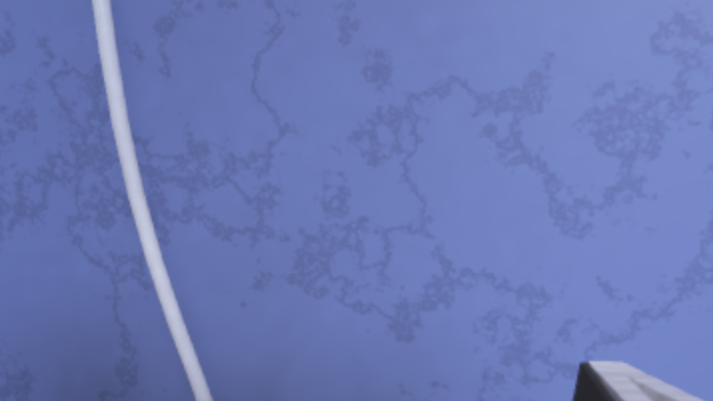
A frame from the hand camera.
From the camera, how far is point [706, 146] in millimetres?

214 millimeters

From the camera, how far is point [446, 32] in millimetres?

217 millimeters

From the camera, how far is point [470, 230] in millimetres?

231 millimeters

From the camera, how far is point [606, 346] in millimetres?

233 millimeters

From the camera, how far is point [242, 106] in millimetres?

232 millimeters

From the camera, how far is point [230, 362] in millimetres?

257 millimeters

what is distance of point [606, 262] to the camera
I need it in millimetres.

227 millimeters

